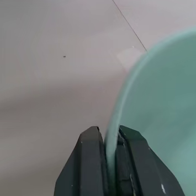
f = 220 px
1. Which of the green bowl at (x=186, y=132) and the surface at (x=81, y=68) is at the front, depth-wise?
The green bowl at (x=186, y=132)
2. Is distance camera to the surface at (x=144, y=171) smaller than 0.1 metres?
Yep
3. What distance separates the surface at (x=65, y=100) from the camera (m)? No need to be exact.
About 0.14 metres
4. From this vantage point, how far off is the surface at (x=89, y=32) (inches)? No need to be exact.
About 7 inches
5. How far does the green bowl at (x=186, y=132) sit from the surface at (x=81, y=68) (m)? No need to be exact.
About 0.08 metres
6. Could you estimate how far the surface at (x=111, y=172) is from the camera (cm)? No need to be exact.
About 7 centimetres
